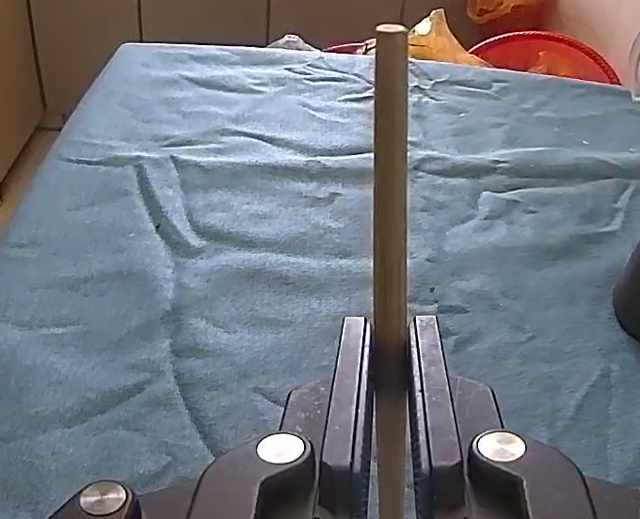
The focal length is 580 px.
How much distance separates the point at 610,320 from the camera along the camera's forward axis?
358 millimetres

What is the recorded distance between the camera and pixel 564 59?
937mm

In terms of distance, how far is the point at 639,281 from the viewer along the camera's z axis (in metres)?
0.33

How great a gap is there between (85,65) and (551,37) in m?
1.30

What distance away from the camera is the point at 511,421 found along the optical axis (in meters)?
0.30

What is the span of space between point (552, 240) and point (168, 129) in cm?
32.9

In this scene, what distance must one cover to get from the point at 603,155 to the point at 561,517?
0.51 meters

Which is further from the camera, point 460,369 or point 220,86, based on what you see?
point 220,86

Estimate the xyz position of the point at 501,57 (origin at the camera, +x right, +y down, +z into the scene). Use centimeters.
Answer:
(33.6, -37.5, 99.6)

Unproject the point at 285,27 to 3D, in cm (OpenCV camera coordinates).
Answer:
(-10.4, -62.5, 148.3)

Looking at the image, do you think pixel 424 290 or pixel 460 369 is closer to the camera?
pixel 460 369

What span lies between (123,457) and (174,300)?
0.11 m

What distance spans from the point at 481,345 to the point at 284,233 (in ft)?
0.50

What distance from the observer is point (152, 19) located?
146.0 centimetres

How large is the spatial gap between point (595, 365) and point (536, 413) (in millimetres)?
59

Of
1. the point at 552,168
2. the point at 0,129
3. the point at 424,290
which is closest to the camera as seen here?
the point at 424,290

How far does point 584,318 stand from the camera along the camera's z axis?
35.8 centimetres

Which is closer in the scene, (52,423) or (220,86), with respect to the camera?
(52,423)

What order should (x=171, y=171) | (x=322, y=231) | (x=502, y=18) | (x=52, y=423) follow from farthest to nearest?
1. (x=502, y=18)
2. (x=171, y=171)
3. (x=322, y=231)
4. (x=52, y=423)

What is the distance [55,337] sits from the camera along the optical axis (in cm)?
31.7

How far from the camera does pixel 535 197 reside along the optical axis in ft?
1.47

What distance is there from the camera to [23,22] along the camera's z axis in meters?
1.40

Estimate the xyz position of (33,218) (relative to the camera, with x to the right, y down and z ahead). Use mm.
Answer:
(-210, -24, 385)
